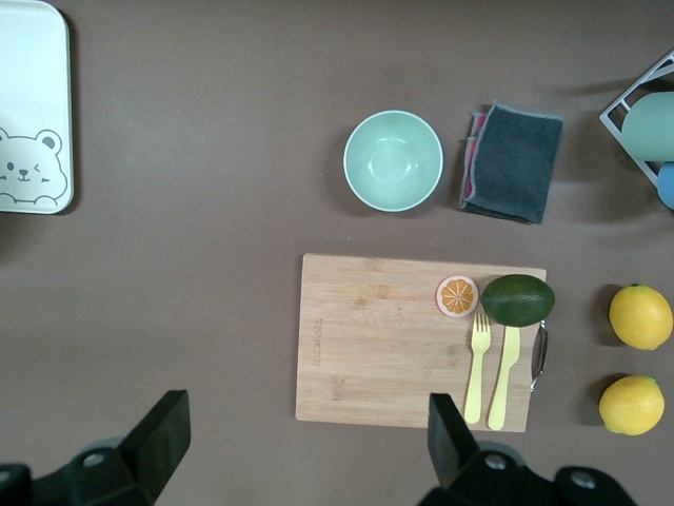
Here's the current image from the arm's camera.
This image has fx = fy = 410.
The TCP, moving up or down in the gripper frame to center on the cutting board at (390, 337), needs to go 10.0 centimetres down.
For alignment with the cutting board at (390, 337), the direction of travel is right.
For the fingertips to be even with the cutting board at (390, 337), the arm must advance 38.6 centimetres.
